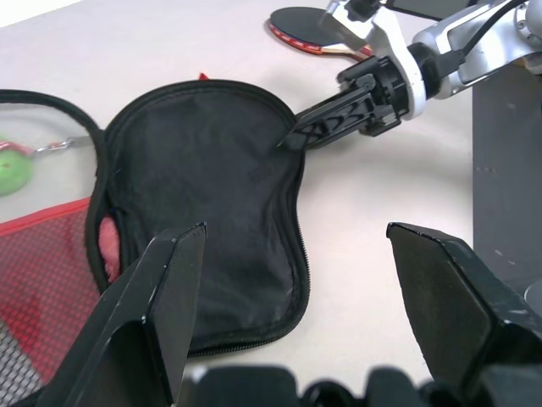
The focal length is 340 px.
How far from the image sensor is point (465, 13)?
26.7cm

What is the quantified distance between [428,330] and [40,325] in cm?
21.3

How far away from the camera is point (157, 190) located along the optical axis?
27.5 cm

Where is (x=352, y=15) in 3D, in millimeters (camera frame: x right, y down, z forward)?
(62, -145, 253)

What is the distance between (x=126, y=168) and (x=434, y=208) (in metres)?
0.279

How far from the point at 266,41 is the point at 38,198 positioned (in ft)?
1.238

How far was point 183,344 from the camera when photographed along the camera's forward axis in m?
0.076

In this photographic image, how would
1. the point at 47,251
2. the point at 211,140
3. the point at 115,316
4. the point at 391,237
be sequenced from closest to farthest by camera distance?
the point at 115,316 < the point at 391,237 < the point at 47,251 < the point at 211,140

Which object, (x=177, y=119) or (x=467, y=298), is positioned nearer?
(x=467, y=298)

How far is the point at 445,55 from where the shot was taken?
0.262m

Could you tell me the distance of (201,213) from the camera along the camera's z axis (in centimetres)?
26.9

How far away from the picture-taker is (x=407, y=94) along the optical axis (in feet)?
0.885

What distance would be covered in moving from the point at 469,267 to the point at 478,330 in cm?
1.3

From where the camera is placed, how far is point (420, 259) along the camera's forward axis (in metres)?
0.085

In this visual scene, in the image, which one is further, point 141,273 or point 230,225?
point 230,225

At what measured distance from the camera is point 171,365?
0.068 m

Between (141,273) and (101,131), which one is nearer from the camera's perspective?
(141,273)

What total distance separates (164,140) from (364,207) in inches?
7.58

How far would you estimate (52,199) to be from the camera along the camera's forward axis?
275 millimetres

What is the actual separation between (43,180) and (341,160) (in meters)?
0.275

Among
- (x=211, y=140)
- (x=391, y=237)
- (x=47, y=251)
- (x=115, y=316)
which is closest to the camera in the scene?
(x=115, y=316)

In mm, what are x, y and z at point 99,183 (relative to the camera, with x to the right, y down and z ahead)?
(-133, -16, 256)

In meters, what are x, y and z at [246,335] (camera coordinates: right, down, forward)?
(-0.016, 0.085, 0.216)
